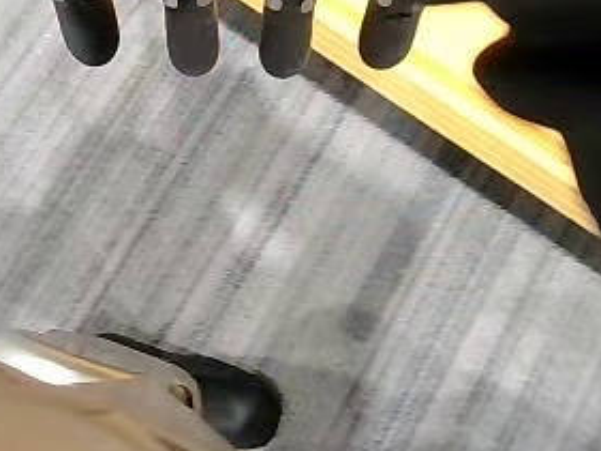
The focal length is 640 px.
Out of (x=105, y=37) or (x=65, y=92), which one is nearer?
(x=105, y=37)

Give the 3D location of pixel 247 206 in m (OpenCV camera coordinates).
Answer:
(-0.049, -0.019, 0.599)

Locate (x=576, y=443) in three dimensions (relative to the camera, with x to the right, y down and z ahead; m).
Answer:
(0.240, 0.189, 0.628)

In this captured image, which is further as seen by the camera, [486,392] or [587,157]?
[486,392]

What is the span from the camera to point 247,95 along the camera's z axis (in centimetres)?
60.7

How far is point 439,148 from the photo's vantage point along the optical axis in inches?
24.64

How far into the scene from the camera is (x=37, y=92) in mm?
582

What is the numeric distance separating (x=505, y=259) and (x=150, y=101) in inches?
14.10

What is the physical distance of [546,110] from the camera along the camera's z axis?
7.1cm

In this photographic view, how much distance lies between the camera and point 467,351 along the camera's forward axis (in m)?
0.61

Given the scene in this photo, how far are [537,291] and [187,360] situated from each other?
0.32 meters

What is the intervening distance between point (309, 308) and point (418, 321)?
98 mm

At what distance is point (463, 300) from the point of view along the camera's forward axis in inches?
24.29

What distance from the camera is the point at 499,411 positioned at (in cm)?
61.6

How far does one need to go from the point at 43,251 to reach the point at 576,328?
48.7cm

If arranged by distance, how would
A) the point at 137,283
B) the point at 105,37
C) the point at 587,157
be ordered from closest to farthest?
the point at 587,157 < the point at 105,37 < the point at 137,283

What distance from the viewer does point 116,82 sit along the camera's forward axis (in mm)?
594

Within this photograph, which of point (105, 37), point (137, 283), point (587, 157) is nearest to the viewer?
point (587, 157)

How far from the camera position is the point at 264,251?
599 mm

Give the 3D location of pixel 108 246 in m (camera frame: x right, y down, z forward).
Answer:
(-0.175, 0.019, 0.583)

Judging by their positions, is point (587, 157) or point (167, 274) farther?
point (167, 274)

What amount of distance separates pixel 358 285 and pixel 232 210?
0.434ft

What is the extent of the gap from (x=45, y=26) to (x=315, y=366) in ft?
1.33
